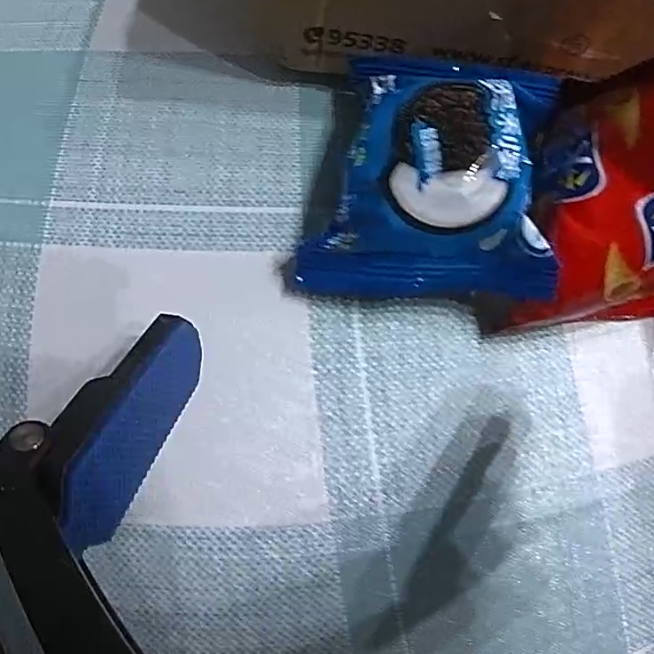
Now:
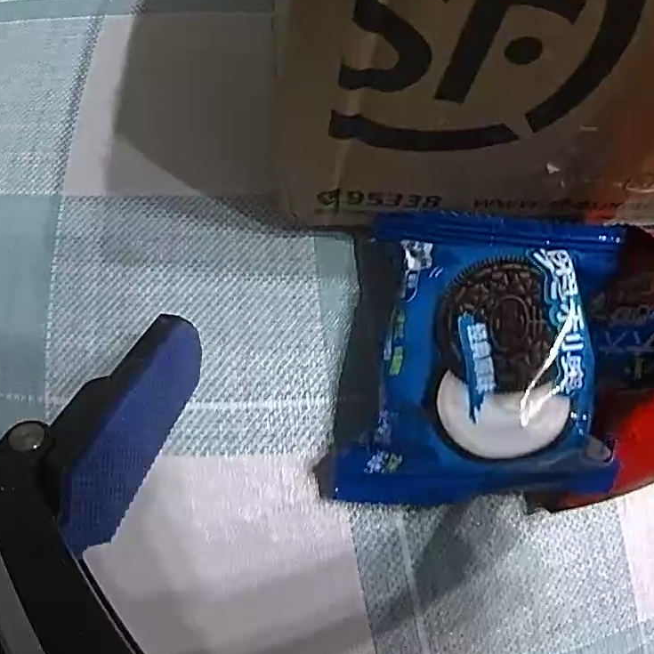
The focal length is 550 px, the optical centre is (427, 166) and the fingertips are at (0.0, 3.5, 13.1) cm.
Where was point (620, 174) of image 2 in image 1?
[556, 32]
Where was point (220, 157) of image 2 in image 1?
[226, 28]
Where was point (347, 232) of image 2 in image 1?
[327, 83]
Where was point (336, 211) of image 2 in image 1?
[319, 53]
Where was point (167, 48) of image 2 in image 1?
out of view
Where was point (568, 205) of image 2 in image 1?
[514, 63]
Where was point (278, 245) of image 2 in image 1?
[269, 90]
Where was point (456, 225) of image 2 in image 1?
[416, 65]
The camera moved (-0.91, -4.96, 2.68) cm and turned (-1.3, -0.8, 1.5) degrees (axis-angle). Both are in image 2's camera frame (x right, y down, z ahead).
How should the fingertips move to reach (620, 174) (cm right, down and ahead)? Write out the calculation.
Same point in image 1: (556, 32)
Lens distortion: small
With the camera's turn undone = (556, 32) rotated by (1.3, 0.8, -1.5) degrees = (561, 15)
Shift in y = 15 - 174 = -159 px
Pixels from centre = 15 - 166 = -151 px
Depth = (focal length * move down - pixels from centre * move ahead) / shift = (550 * (-4.96) - (-151) * 2.68) / (-159) = (-2728 - (-404.68)) / (-159) = -2323.32 / (-159) = 14.6 cm
Right of the camera ≈ 5.4 cm
Down from the camera ≈ 0.2 cm
From the fingertips = (right, down, depth) - fingertips = (5.4, 0.2, 14.6) - (0.0, 3.5, 13.1) = (5.4, -3.3, 1.5) cm
Between the fingers? no
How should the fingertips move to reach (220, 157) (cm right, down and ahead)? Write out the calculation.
Same point in image 1: (226, 28)
Lens distortion: too large to triangulate
Depth ≈ 15.8 cm
Right of the camera ≈ -6.3 cm
Down from the camera ≈ -0.3 cm
From the fingertips = (right, down, depth) - fingertips = (-6.3, -0.3, 15.8) - (0.0, 3.5, 13.1) = (-6.3, -3.8, 2.7) cm
Between the fingers? no
